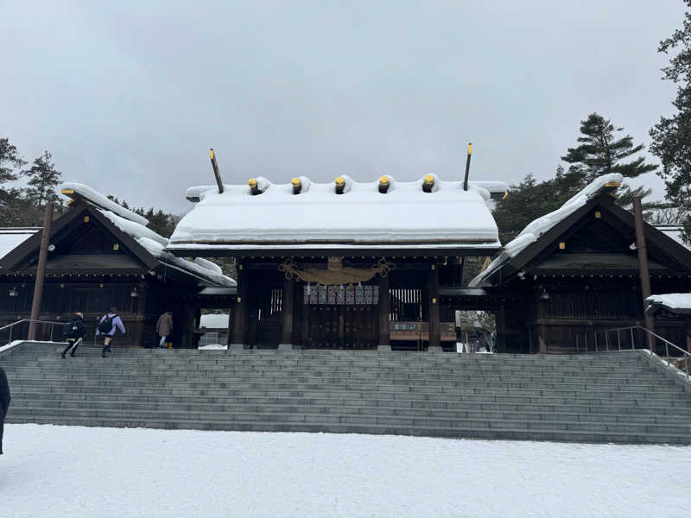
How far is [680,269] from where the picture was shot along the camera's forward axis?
15.4 metres

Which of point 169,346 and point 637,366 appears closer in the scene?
point 637,366

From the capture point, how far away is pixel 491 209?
41.4m

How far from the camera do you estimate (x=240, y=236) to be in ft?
52.3

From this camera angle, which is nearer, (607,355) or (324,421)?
(324,421)

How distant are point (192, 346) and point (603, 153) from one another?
31895mm

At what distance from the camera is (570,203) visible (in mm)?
16859

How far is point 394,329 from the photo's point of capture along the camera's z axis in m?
16.2

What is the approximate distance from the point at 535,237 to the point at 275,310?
10119 millimetres

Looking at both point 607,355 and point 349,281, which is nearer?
point 607,355

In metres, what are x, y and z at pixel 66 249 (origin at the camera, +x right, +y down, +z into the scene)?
(-10.91, -0.39, 17.70)

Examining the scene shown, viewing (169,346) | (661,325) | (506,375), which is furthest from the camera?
(169,346)

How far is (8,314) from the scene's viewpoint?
58.5 ft

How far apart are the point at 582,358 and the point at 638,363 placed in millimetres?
1309

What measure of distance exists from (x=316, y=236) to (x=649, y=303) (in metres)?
10.2

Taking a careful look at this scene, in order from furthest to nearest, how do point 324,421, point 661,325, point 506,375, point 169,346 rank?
point 169,346
point 661,325
point 506,375
point 324,421

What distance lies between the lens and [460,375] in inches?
434

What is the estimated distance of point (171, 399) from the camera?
32.7 ft

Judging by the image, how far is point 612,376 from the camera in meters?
10.9

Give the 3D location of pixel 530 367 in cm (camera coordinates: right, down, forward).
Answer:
(480, 281, 1170)

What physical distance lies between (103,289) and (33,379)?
261 inches

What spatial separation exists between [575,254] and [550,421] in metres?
9.20

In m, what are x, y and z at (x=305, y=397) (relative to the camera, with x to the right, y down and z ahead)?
(-0.88, 3.04, 9.91)
